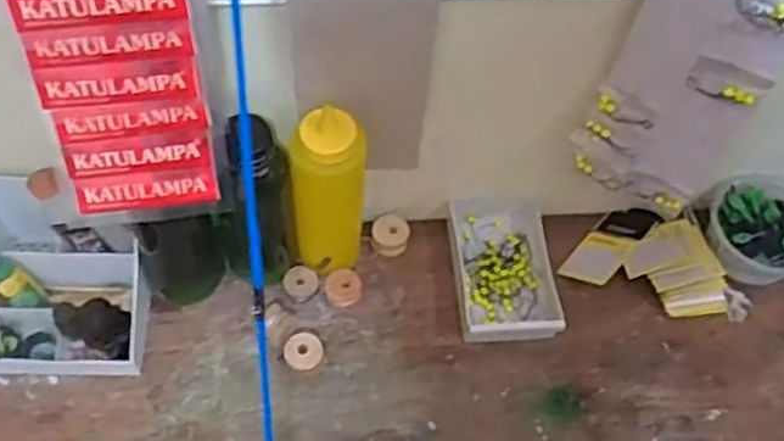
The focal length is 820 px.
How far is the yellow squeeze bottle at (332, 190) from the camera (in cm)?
68.4
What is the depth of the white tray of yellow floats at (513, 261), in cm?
75.4
